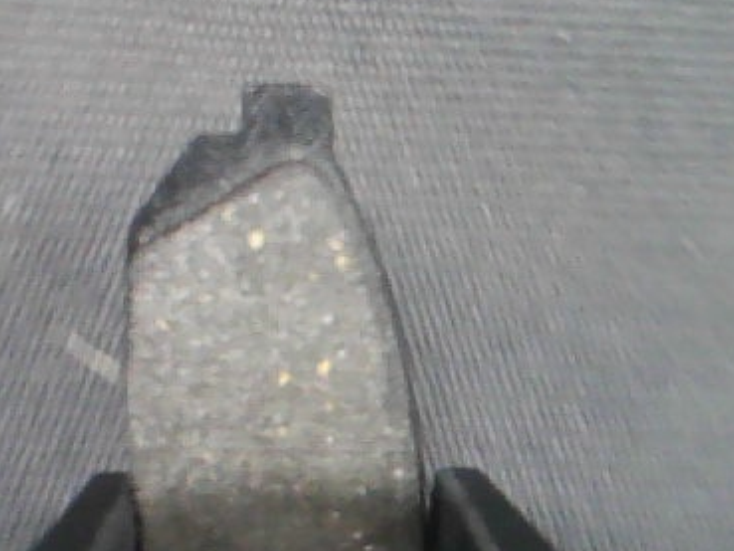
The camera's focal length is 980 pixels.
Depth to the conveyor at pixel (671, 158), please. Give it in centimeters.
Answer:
Approx. 17.2 centimeters
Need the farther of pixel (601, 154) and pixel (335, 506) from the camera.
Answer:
Pixel (601, 154)
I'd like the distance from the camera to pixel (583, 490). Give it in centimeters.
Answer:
Approx. 16.4 centimeters
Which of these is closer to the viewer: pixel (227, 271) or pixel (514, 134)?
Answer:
Pixel (227, 271)
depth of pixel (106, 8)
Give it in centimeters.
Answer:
Approx. 15.5 centimeters
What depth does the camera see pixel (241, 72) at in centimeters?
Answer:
Approx. 15.8 centimeters
